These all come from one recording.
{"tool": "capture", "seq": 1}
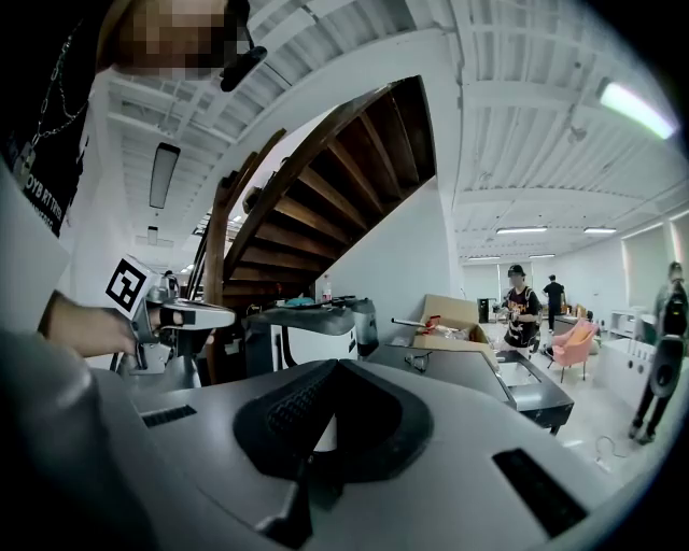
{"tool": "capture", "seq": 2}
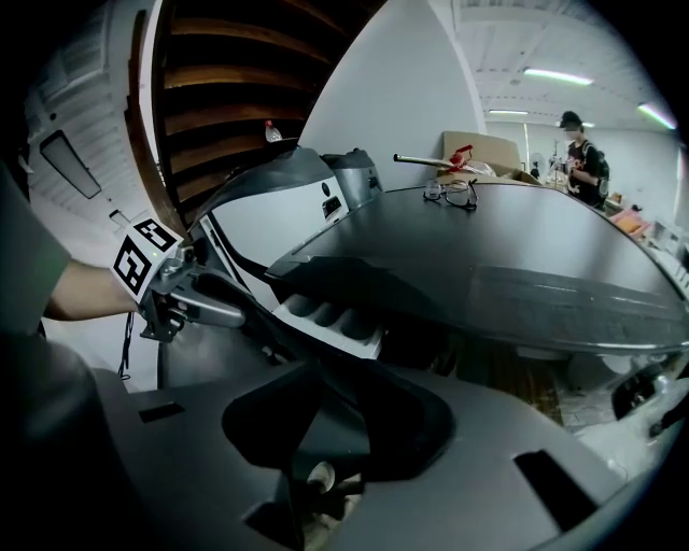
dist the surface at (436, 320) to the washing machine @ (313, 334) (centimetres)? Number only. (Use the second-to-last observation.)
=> 96
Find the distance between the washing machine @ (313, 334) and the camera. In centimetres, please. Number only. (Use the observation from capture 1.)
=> 78
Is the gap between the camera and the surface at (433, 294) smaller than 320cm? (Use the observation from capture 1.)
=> Yes
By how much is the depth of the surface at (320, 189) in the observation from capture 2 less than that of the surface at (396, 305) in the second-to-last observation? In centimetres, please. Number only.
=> 134
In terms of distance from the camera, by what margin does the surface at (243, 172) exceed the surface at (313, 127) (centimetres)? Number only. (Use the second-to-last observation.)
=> 25
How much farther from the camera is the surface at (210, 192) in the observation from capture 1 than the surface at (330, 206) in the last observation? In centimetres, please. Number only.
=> 99
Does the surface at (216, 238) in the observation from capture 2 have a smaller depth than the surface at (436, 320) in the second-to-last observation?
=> Yes
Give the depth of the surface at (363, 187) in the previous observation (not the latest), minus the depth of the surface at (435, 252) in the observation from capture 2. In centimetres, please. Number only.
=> 120
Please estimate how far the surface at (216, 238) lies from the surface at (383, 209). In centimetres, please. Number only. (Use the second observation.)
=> 56
